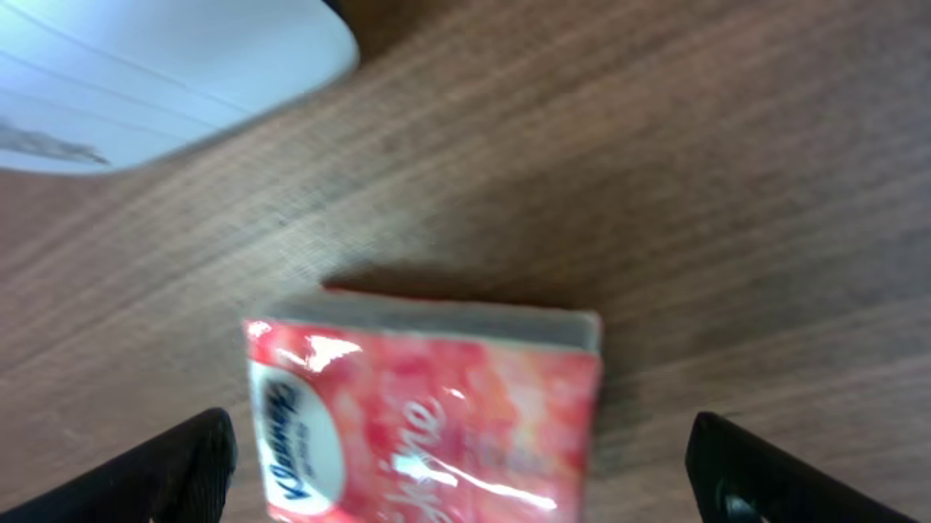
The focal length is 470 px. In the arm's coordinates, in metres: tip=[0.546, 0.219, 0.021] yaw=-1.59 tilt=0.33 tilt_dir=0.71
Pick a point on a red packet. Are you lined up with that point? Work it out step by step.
Red packet: at (425, 397)
Going straight down, the gripper lands at: (459, 433)
Offset right in the image: about -0.005 m
Offset up in the image: about 0.010 m
Image right, in the arm's axes = (cos(yaw), sin(yaw)) = (cos(-1.59), sin(-1.59)) = (-0.019, -1.000)
Image up, in the arm's axes = (-sin(yaw), cos(yaw)) = (1.000, -0.019)
Move = offset right * image right + offset up * image up = -0.005 * (-0.019, -1.000) + 0.010 * (1.000, -0.019) = (0.010, 0.005) m
Target = tip + move = (0.546, 0.219) + (0.010, 0.005) = (0.556, 0.224) m
Length of the move = sqrt(0.010^2 + 0.005^2) = 0.011 m
Lined up (within 0.02 m)? 0.011 < 0.02, so yes
